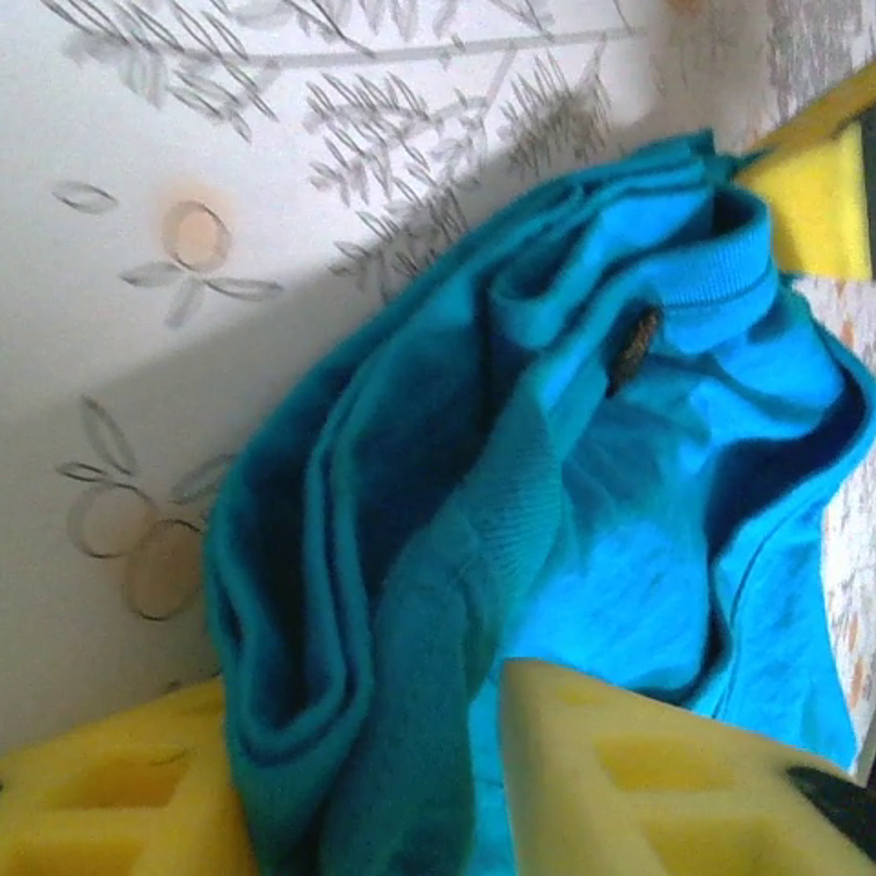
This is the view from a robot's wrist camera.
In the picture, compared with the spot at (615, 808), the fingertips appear higher.
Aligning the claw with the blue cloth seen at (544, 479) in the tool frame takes 21 mm right and 24 mm up.
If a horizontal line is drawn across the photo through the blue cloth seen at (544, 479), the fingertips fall below it.
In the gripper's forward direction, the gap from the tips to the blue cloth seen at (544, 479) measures 17 mm.
